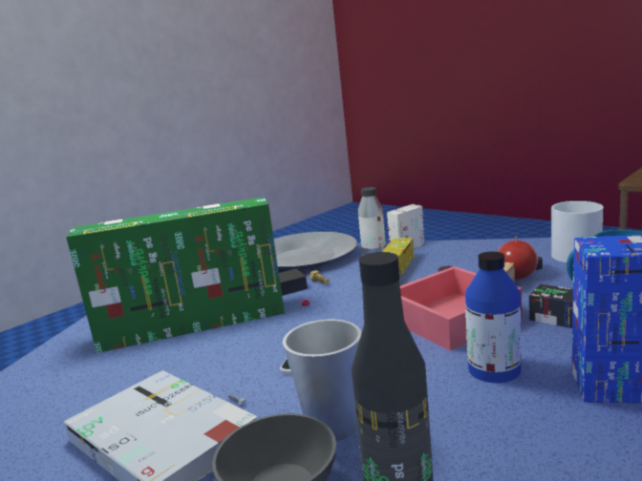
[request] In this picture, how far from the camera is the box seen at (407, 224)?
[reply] 112.9 centimeters.
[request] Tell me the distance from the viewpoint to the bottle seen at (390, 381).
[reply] 42.0 centimeters.
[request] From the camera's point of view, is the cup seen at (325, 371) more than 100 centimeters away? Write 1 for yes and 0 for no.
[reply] 0
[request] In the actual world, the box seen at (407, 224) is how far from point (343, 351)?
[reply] 61.8 centimeters.
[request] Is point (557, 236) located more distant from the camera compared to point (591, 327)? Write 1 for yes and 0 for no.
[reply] 1
